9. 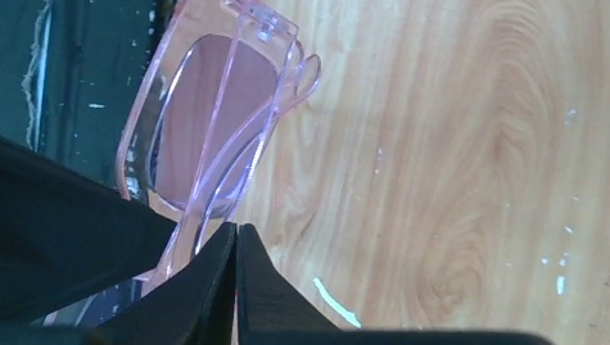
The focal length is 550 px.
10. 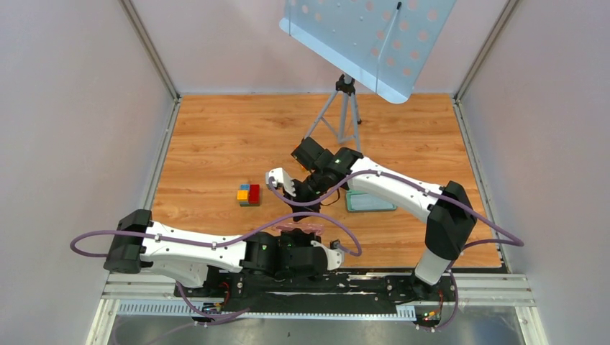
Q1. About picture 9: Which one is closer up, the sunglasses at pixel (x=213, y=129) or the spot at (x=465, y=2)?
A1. sunglasses at pixel (x=213, y=129)

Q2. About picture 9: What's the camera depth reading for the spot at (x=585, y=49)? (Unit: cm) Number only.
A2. 25.6

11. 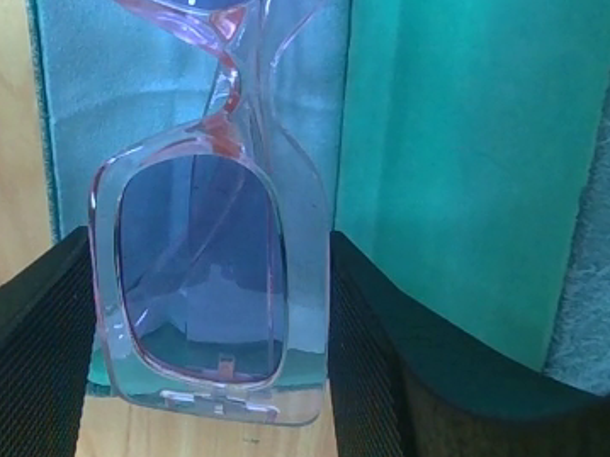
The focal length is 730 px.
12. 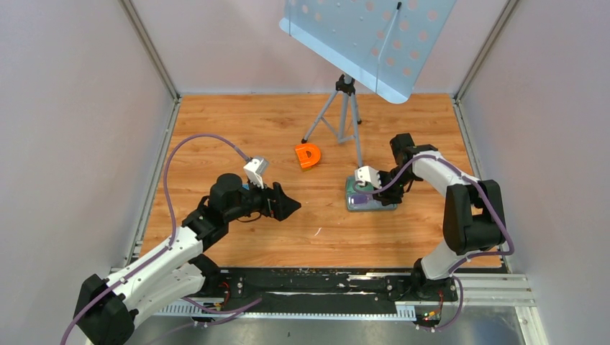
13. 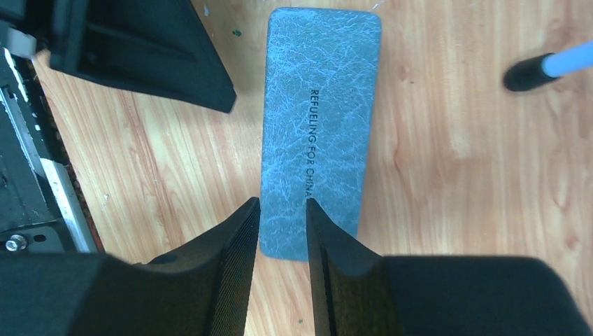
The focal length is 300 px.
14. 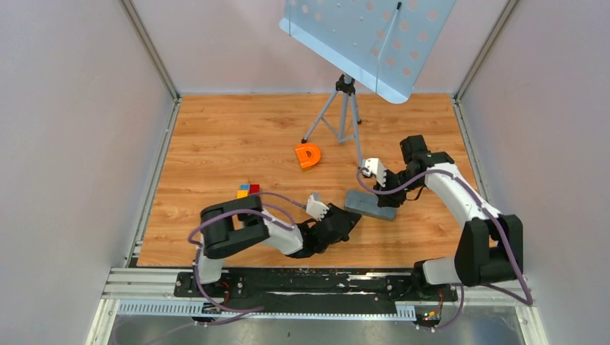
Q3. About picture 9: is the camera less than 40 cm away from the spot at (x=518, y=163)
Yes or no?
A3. Yes

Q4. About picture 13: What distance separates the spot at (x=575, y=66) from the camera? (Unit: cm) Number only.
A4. 16.0

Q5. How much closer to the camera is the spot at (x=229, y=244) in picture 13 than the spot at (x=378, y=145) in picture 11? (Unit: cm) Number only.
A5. 4.6

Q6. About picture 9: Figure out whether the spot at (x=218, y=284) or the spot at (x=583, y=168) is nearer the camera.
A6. spot at (x=218, y=284)

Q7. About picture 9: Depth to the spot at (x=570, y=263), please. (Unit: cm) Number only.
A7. 26.8

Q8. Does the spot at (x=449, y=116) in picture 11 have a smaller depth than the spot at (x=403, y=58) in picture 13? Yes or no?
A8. Yes

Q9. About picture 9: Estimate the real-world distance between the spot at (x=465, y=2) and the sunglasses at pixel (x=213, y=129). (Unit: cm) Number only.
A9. 16.2

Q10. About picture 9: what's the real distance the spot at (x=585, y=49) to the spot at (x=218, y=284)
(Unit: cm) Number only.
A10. 22.3

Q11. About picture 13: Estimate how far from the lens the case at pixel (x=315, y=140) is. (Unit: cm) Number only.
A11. 18.6

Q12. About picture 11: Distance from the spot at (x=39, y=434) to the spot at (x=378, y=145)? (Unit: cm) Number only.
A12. 7.4

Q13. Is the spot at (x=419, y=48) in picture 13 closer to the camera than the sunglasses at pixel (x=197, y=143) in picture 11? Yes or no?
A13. No

